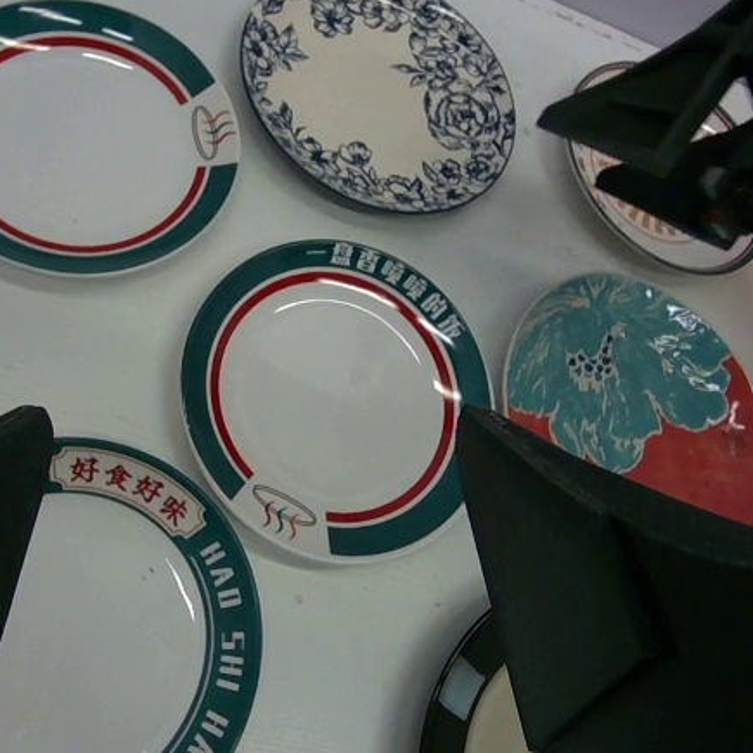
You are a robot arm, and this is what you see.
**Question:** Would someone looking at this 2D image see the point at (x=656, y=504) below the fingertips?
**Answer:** Yes

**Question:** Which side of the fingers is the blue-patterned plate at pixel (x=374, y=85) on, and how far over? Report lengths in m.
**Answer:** Right: 0.079 m

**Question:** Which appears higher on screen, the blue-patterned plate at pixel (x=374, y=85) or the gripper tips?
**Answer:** The blue-patterned plate at pixel (x=374, y=85)

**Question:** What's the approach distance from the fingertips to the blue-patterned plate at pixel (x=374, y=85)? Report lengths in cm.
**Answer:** 39.4 cm

